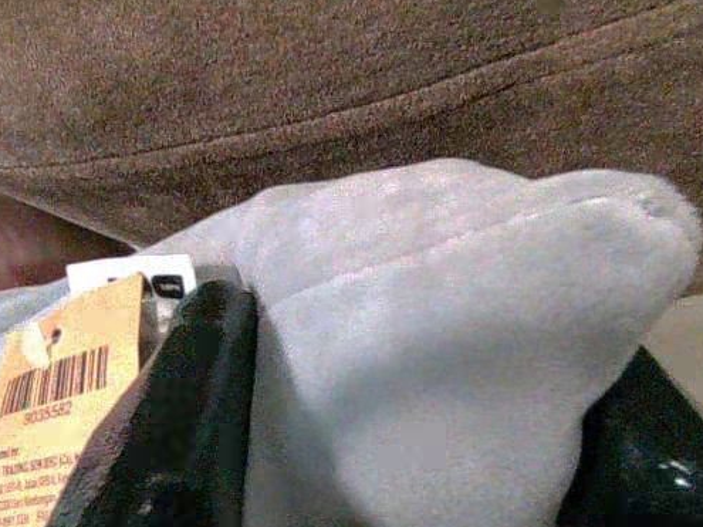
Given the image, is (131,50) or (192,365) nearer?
(192,365)

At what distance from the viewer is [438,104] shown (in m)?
0.120

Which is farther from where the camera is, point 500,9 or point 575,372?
point 500,9

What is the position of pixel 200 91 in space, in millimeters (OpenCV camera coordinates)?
(-35, -40, 133)

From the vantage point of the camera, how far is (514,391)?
0.199 feet

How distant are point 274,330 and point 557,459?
0.132ft

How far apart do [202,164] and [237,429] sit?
0.299ft

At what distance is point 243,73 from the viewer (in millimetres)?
127

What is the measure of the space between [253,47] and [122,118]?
44mm

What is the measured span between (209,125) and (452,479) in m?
0.105

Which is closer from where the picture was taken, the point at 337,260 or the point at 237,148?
the point at 337,260

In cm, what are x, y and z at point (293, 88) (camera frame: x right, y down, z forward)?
(-1.3, -3.8, 12.5)

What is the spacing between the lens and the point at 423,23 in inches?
4.33

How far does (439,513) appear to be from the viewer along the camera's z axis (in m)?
0.064

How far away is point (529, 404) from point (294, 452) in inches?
1.21

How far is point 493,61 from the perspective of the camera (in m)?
0.113

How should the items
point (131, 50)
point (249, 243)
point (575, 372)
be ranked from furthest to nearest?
point (131, 50) > point (249, 243) > point (575, 372)

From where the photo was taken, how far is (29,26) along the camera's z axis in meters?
0.141

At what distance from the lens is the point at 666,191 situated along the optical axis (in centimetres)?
6.2

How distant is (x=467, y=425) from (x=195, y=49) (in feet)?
0.344

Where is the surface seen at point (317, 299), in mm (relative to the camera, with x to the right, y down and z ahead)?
(-5, 5, 75)

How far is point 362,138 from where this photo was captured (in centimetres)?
13.0

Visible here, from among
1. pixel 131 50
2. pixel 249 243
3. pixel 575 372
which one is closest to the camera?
pixel 575 372
